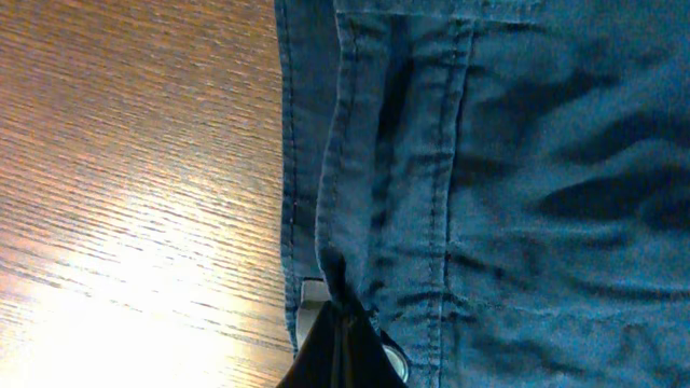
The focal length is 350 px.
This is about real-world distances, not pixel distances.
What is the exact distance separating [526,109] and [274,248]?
0.288ft

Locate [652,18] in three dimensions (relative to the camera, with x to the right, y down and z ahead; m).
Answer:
(0.076, -0.044, 0.086)

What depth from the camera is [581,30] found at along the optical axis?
3.51 inches

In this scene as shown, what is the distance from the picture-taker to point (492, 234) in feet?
0.355

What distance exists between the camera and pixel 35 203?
122 millimetres

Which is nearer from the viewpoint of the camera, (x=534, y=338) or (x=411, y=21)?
(x=411, y=21)

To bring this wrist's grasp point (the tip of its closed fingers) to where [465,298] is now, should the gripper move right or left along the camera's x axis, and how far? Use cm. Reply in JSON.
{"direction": "right", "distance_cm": 4.0}

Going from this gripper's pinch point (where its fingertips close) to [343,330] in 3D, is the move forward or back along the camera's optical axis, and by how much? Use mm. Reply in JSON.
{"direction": "back", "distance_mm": 21}

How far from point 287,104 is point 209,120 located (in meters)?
0.025

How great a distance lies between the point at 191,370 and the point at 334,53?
0.133 m

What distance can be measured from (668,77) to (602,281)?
0.199ft

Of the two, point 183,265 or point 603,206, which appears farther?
point 183,265

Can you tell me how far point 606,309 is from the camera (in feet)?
0.362

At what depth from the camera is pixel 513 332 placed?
0.117 metres

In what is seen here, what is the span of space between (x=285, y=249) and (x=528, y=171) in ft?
0.259

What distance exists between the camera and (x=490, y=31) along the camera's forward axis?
0.092 meters

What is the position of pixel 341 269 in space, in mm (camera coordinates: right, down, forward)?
(-2, 24, 111)

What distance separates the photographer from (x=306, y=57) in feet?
0.317

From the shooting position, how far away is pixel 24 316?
14.2cm

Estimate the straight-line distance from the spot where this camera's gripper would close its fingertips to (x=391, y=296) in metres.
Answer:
0.027

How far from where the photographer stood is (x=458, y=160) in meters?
0.103

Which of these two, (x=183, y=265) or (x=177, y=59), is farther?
(x=183, y=265)

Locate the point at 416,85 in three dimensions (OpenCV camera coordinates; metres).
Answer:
(0.020, -0.031, 0.098)

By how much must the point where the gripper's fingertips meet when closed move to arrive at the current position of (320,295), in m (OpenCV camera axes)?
(-0.007, -0.001, 0.018)

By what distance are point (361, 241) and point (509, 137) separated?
0.053 m
